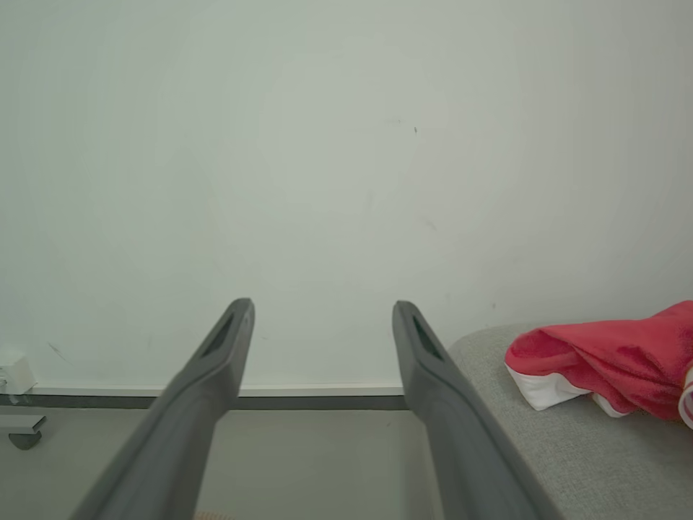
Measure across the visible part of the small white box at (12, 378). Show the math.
Physical size ≈ 10.5 cm
Endpoints: (3, 356), (18, 394)
Size in pixels = √((18 - 3)² + (394 - 356)²) = 41 px
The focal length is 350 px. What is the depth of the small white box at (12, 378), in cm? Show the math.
Distance = focal length × physical size / size in pixels = 350 × 10.5 / 41 = 89.6 cm
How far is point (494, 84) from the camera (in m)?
0.549
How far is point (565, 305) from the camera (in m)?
0.677
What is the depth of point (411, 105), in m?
0.577
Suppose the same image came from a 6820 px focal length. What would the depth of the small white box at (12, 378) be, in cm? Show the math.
Distance = focal length × physical size / size in pixels = 6820 × 10.5 / 41 = 1746.6 cm
